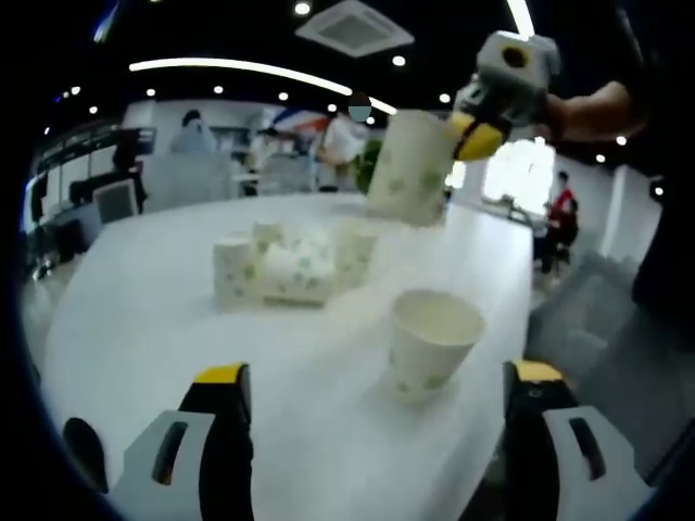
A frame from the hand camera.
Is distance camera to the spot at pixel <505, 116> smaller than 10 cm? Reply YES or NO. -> NO
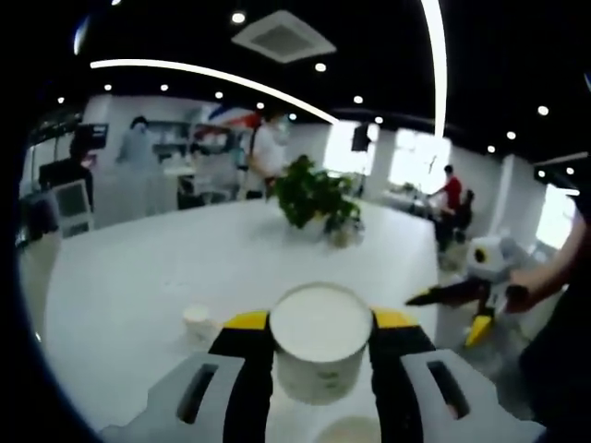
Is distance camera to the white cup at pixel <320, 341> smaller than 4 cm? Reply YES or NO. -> NO
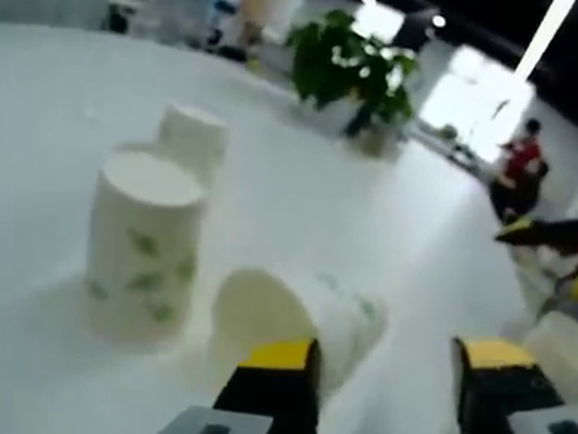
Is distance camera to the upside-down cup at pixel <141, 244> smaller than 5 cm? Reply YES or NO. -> NO
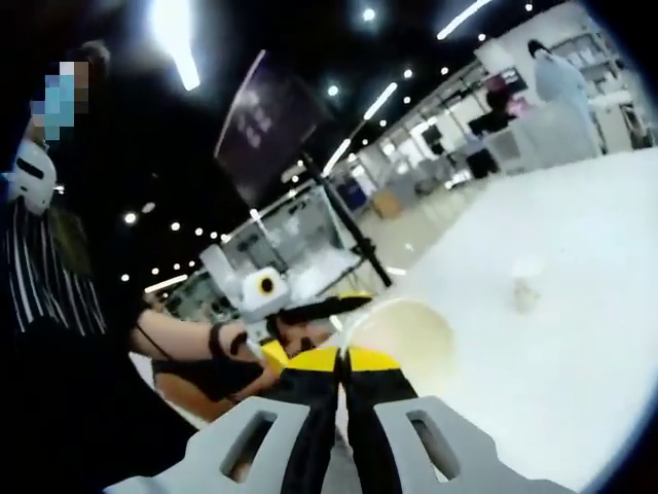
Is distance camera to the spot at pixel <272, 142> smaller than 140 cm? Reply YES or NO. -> YES
